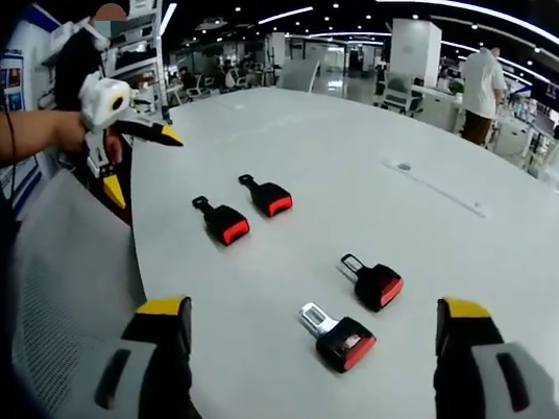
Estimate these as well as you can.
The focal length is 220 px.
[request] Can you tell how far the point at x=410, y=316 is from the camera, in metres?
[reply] 0.213 metres
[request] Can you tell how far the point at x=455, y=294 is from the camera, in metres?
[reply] 0.219 metres
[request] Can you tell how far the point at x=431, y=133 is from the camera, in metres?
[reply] 0.732 metres
